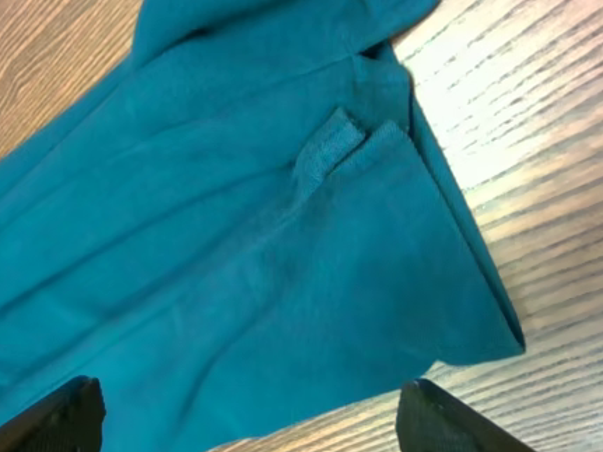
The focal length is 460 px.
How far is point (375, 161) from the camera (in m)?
0.203
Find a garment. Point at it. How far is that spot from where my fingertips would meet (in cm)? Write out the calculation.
Where the fingertips would meet: at (248, 402), depth ≈ 9.5 cm
Garment: at (214, 251), depth ≈ 25.5 cm
Ahead = object depth - fingertip depth = 25.5 - 9.5 = 16.0 cm
Right of the fingertips ≈ -1.9 cm
Down from the fingertips ≈ -2.6 cm
Total distance = √(ahead² + right² + down²) = √(16.0² + (-1.9)² + (-2.6)²) = 16.3 cm
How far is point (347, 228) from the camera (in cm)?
21.5
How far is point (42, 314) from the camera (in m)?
0.334
